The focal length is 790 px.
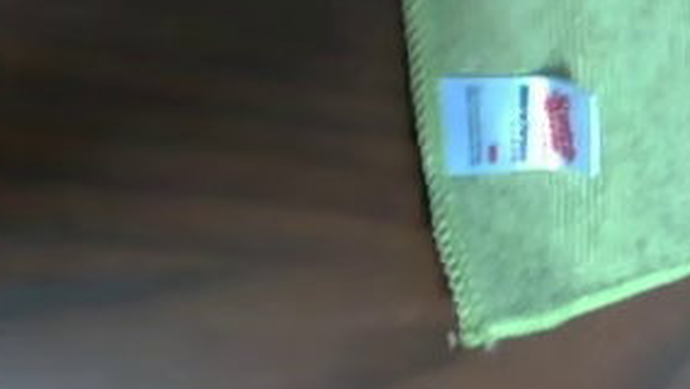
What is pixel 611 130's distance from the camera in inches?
7.34

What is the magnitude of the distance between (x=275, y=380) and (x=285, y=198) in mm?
36

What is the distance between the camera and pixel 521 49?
17.4cm

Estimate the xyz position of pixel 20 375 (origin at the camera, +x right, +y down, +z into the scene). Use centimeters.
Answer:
(-5.3, 3.0, 14.4)

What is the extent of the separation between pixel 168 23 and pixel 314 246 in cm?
5.1

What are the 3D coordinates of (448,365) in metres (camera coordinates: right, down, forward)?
(0.024, 0.038, 0.178)

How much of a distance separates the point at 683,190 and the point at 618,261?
0.093 ft

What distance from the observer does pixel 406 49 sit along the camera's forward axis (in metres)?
0.164

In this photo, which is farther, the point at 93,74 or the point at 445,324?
the point at 445,324

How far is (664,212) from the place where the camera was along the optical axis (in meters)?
0.196

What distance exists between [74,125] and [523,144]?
0.093 meters

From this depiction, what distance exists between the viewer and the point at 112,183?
0.145m

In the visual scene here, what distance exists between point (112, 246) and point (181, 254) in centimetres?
1.2

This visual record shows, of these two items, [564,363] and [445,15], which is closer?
[445,15]

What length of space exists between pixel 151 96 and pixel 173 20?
0.014 meters

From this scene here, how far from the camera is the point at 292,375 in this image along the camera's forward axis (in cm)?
16.3

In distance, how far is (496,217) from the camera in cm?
17.6

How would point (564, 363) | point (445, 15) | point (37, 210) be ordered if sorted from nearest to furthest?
point (37, 210) < point (445, 15) < point (564, 363)

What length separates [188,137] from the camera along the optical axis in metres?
0.149

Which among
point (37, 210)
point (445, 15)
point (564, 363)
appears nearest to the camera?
point (37, 210)

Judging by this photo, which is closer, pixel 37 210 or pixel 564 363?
pixel 37 210

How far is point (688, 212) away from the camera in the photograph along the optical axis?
0.656 feet

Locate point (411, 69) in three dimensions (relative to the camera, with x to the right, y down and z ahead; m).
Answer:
(0.014, -0.026, 0.165)
